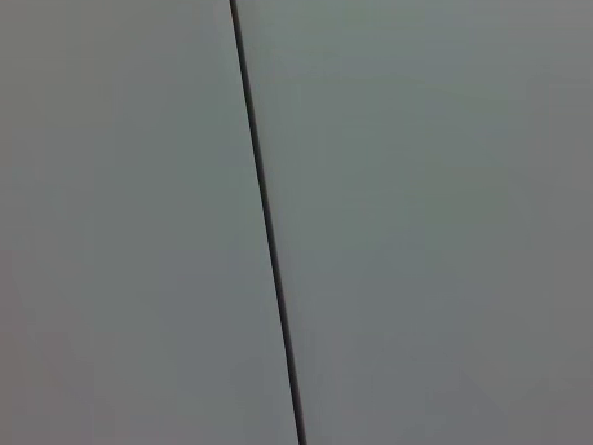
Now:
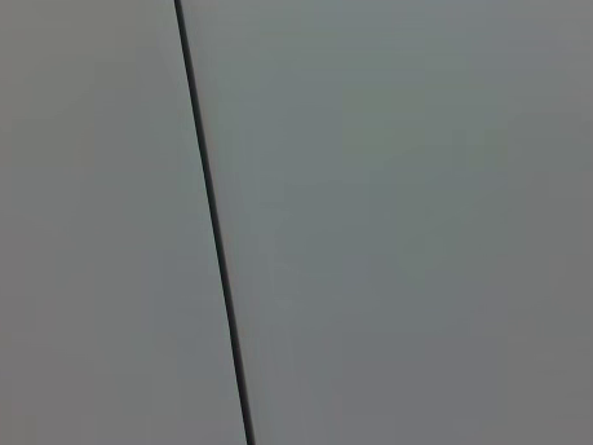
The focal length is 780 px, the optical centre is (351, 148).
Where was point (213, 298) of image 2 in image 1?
[272, 326]
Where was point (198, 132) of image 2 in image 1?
[258, 164]
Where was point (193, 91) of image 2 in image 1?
[253, 125]
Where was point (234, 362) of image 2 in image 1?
[291, 390]
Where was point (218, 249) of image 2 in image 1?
[277, 278]
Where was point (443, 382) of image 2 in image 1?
[497, 415]
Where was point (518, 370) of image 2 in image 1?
[571, 406]
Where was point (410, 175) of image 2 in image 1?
[463, 209]
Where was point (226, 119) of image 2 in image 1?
[285, 152]
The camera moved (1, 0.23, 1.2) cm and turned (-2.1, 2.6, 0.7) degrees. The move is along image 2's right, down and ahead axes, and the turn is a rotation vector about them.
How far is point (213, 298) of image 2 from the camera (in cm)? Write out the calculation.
In image 1: (272, 326)
Lens distortion: small
With the camera's turn undone = (272, 326) rotated by (2.1, -2.6, -0.7) degrees = (239, 298)
Parallax in x = 239 - 213 = 26 px
Pixels from centre = 239 - 351 = -112 px
Depth = (focal length · move right - pixels from centre · move ahead) / parallax = (780 · 1 - (-112) · 1.2) / 26 = (780 - (-134.4)) / 26 = 914.4 / 26 = 35.2 cm
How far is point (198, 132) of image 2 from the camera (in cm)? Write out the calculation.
In image 1: (258, 164)
Lens distortion: small
With the camera's turn undone = (258, 164) rotated by (2.1, -2.6, -0.7) degrees = (222, 137)
Parallax in x = 222 - 198 = 24 px
Pixels from centre = 222 - 351 = -129 px
Depth = (focal length · move right - pixels from centre · move ahead) / parallax = (780 · 1 - (-129) · 1.2) / 24 = (780 - (-154.8)) / 24 = 934.8 / 24 = 38.9 cm
